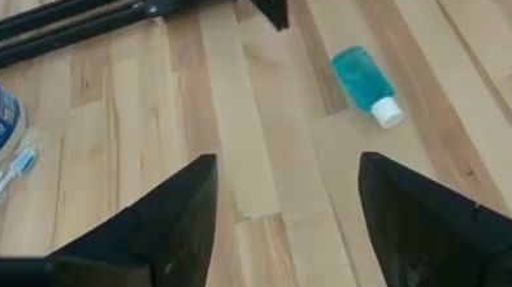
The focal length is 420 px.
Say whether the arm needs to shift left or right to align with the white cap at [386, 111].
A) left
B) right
B)
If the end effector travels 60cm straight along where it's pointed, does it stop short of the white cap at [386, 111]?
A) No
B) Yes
A)
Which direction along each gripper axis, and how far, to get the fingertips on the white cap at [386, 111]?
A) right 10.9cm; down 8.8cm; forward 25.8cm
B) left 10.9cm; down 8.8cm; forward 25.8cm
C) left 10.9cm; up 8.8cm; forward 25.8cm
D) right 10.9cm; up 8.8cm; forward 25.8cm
A)
